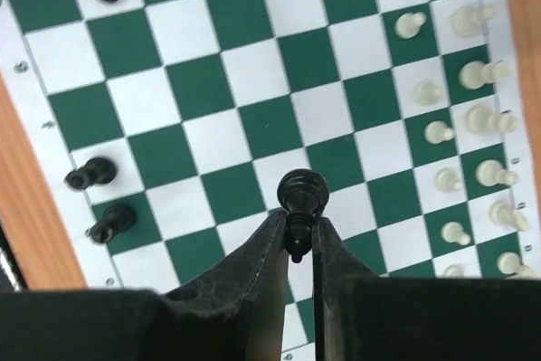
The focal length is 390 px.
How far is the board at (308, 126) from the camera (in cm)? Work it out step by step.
True span ≈ 34.7 cm
Opposite edges: (23, 126), (524, 126)
Span in the image = 524 - 23 = 501 px
Distance from the camera = focal length · true span / span in the image = 390 · 34.7 / 501 = 27.0 cm
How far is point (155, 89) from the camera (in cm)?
24.9
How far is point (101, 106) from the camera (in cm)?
24.6
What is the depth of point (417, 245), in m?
0.298
